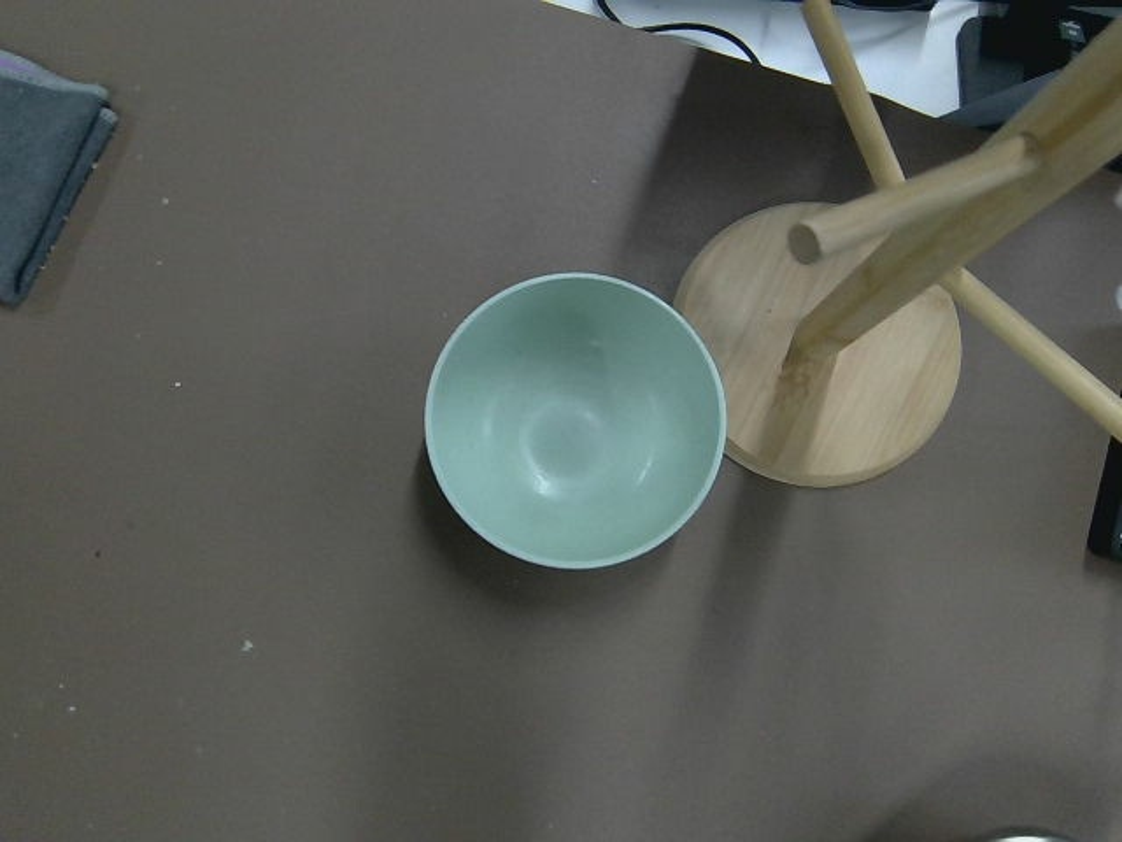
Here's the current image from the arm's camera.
Width-wise, the green bowl comes in at 13.4 centimeters.
The depth at the green bowl is 41.2 centimeters.
